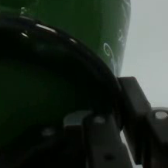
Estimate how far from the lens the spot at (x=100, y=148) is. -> ~13.0 cm
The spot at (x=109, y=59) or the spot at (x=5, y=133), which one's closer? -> The spot at (x=109, y=59)
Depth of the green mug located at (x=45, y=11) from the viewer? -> ~16.3 cm
